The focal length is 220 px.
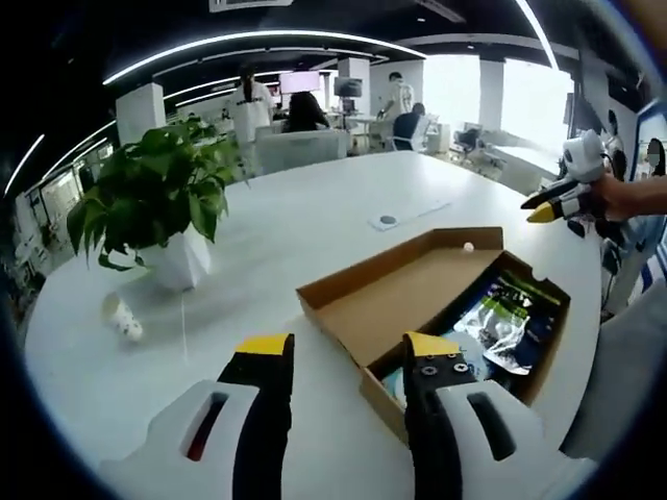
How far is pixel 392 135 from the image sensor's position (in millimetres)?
3051

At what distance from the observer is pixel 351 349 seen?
0.655 feet

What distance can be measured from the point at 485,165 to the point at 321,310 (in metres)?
4.764

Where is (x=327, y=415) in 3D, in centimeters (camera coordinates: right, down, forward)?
(-1.8, 19.9, 19.7)

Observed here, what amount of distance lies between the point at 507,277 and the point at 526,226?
1.310ft

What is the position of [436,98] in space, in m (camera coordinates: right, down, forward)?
(2.331, -3.586, 4.337)

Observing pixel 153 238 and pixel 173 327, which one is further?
pixel 173 327

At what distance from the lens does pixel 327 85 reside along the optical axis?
542.1cm

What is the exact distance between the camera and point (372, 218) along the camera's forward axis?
0.554 metres

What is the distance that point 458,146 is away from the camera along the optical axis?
410.9 cm

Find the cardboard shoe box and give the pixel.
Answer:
[388, 389]

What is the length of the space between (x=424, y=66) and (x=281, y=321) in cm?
653.2

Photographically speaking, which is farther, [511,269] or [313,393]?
[511,269]

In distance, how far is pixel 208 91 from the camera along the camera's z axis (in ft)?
14.452

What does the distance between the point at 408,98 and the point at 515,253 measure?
3.522 m

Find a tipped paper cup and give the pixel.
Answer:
(123,318)

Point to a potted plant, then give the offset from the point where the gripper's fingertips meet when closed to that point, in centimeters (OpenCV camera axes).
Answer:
(156, 198), offset (-26.3, -11.2, 10.4)

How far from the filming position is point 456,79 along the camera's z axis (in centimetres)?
370.9

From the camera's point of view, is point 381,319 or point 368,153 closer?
point 381,319

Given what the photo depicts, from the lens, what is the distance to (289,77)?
8.204ft
